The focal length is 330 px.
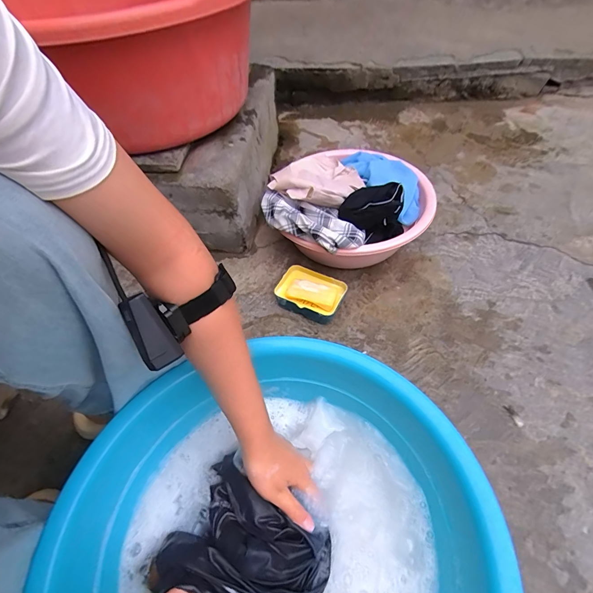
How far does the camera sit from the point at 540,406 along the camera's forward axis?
53.1 cm

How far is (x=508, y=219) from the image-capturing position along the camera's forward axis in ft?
2.678

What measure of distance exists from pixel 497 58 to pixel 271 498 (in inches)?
55.93

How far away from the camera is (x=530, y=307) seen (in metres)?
0.647

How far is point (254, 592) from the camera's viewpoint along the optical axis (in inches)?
13.49

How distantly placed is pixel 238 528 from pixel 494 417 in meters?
0.422

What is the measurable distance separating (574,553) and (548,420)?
0.176 metres

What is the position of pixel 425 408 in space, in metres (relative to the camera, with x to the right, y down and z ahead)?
(0.151, 0.131, 0.380)

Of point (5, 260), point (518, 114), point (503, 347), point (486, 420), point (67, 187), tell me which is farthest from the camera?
point (518, 114)

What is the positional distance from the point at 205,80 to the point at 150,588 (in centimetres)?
76.9

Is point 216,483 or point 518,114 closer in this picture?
point 216,483

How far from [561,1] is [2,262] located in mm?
1945

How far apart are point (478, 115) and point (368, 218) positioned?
2.506ft

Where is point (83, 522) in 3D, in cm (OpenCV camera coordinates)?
(-23.7, 25.2, 36.0)

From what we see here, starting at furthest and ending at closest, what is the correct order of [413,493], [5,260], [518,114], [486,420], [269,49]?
[269,49]
[518,114]
[486,420]
[413,493]
[5,260]

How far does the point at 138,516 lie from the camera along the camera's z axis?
0.413 m

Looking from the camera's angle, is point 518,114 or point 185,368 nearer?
point 185,368

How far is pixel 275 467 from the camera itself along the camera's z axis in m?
0.373

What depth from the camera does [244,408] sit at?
0.354 m

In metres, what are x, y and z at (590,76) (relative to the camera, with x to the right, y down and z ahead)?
(0.941, -0.697, 1.099)

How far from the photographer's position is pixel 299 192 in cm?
70.0

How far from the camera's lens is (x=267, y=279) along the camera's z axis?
0.755m

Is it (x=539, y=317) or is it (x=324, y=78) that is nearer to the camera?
(x=539, y=317)
